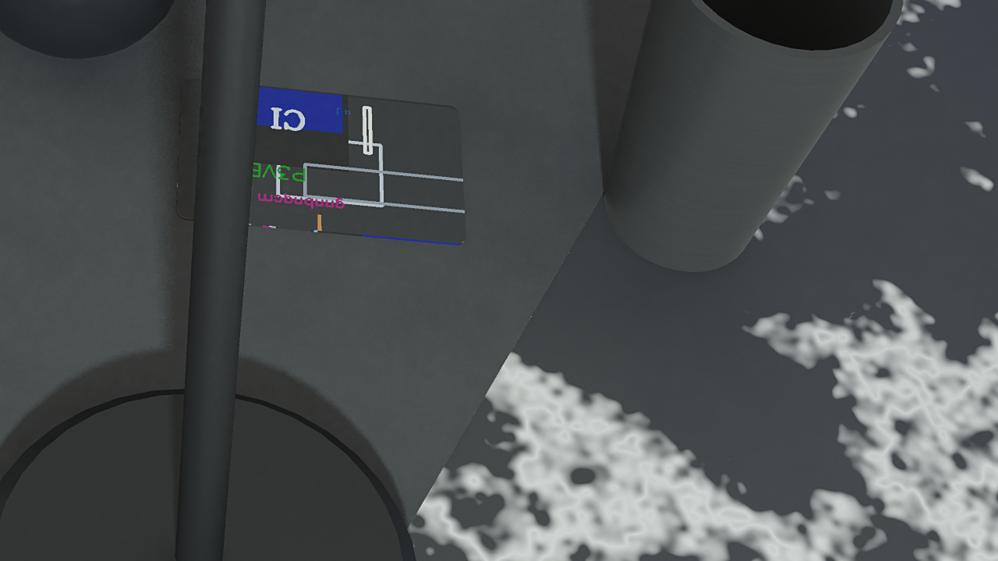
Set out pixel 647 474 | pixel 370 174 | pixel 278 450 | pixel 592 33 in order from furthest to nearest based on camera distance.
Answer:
pixel 592 33
pixel 370 174
pixel 647 474
pixel 278 450

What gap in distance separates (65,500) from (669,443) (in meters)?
0.17

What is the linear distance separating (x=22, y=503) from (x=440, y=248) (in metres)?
0.16

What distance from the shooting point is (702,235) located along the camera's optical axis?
67.0 cm

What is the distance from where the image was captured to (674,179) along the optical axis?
65.3 cm

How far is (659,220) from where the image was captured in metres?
0.67

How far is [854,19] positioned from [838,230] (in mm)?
90

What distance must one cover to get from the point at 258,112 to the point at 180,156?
31 millimetres

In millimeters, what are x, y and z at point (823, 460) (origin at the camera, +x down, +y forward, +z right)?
(52, 656, 94)

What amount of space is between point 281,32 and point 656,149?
0.442 feet

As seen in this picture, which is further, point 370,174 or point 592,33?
point 592,33

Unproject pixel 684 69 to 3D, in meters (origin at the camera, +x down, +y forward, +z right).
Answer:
(-0.058, 0.619, 0.051)

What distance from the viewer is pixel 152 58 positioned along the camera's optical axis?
27.26 inches

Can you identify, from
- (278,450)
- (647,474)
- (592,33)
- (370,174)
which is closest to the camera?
(278,450)

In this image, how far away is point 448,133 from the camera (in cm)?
69.9

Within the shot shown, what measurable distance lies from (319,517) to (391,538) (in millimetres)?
20

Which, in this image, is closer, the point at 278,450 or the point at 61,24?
the point at 278,450

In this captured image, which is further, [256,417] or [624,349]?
[624,349]

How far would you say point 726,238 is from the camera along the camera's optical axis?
0.67m

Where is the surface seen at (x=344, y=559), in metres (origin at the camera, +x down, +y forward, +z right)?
(0.071, 0.579, -0.040)

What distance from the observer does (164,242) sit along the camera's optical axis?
65.1 cm

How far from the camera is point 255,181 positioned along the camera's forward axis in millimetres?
671

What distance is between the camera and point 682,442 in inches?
25.53
